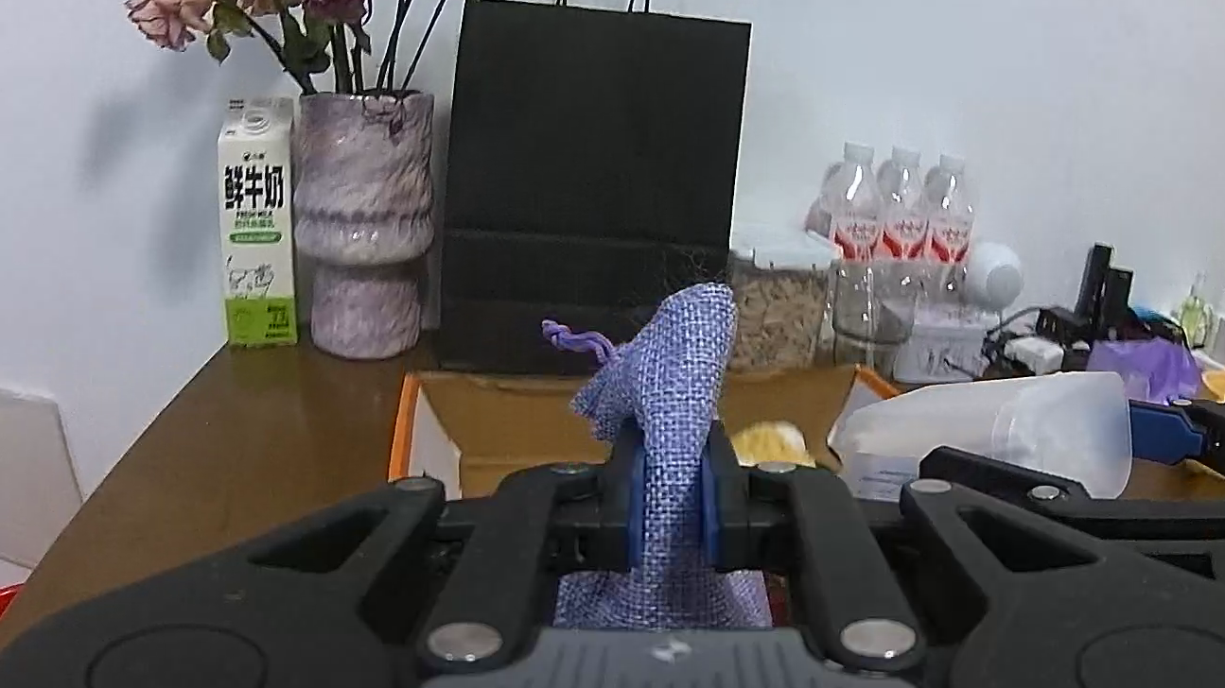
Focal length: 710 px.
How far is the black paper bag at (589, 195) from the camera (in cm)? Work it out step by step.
Actual size ≈ 25.3 cm
Edges: (443, 180), (732, 210)
Apparent size = √((732 - 443)² + (210 - 180)²) = 291 px
Depth = focal length × actual size / apparent size = 710 × 25.3 / 291 = 61.7 cm
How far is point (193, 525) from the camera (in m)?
0.335
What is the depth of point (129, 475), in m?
0.359
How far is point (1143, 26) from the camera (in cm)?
78.1
